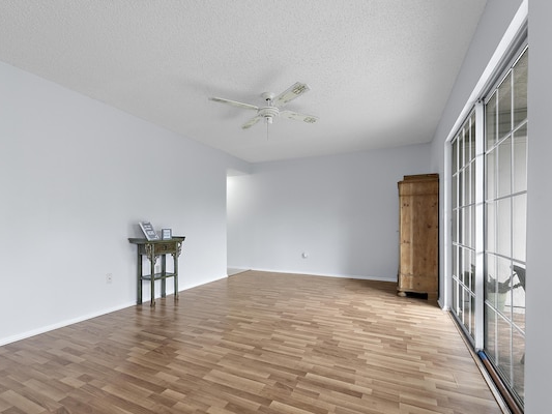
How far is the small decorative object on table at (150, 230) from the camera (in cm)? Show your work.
Edges: (143, 221), (154, 240)
Real span ≈ 30.2 cm
Apparent span = √((154 - 143)² + (240 - 221)²) = 22 px
Focal length ≈ 290 px
Distance = focal length · real span / apparent span = 290 · 30.2 / 22 = 398.1 cm
